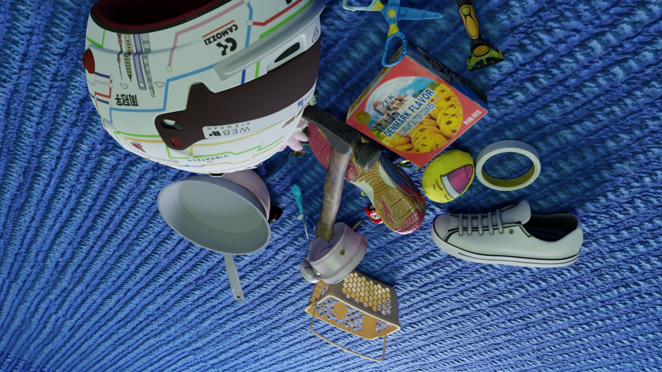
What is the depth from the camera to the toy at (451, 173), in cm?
74.2
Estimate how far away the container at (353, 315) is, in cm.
103.3
